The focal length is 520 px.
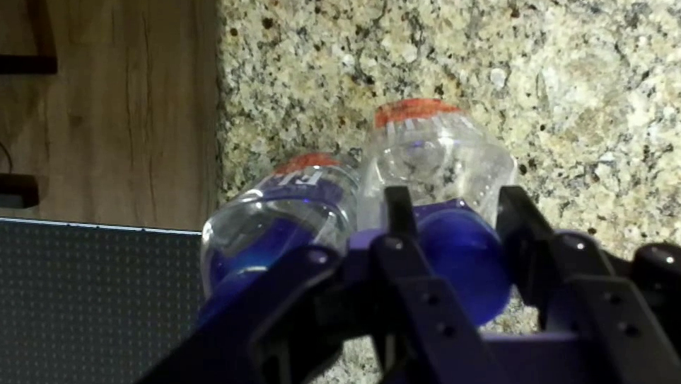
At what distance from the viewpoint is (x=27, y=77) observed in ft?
4.071

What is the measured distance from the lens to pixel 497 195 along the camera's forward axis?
7.30 inches

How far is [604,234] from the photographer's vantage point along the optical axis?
0.323 metres

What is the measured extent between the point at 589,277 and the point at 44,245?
146.9cm

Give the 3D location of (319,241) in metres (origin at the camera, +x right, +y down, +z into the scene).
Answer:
(-0.008, 0.018, 0.193)

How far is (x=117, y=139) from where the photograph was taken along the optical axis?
1253 mm

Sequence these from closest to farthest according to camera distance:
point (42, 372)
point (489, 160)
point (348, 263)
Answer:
point (348, 263) < point (489, 160) < point (42, 372)

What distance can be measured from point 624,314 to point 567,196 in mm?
247

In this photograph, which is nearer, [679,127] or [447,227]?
[447,227]

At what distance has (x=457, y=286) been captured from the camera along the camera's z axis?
14.7 cm

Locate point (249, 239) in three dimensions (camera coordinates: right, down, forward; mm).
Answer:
(-33, 17, 192)

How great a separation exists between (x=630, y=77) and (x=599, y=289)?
0.825ft

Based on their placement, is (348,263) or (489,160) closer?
(348,263)

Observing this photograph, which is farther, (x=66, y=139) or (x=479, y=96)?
(x=66, y=139)

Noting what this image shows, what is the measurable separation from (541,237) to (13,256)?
1509 mm

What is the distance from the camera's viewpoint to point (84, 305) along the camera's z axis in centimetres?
136.0

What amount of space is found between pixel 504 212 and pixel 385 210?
3.8cm

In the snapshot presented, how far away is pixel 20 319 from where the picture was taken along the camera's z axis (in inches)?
54.67

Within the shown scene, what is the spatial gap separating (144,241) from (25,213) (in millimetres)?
307

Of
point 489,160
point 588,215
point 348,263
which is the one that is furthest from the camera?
point 588,215

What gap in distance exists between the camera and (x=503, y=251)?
14.9 cm

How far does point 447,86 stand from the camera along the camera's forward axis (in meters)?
0.313

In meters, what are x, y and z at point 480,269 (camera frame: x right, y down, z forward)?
(0.040, 0.022, 0.145)
